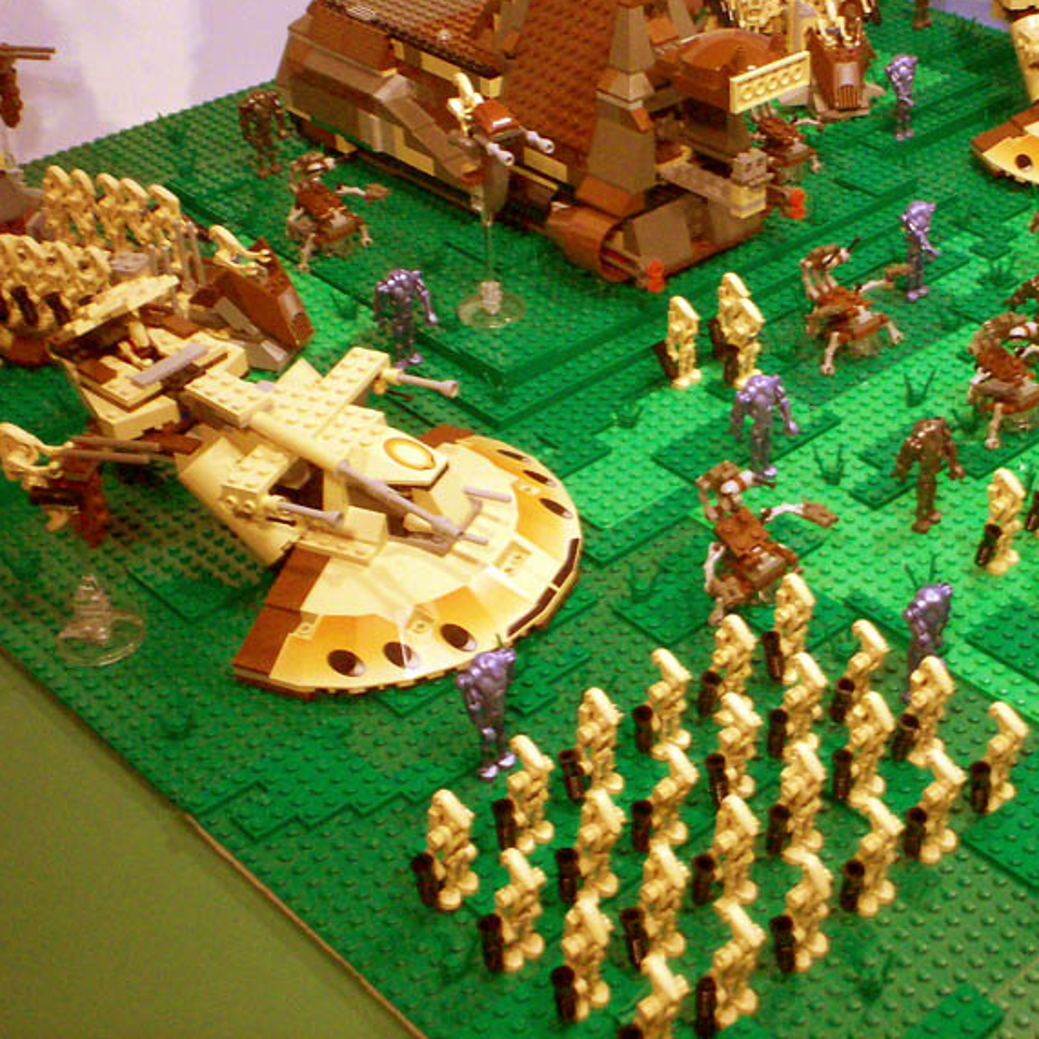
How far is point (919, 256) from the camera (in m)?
0.94
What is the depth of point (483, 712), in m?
0.66
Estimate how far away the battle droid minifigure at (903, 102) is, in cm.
111.7
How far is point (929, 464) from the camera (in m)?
0.78
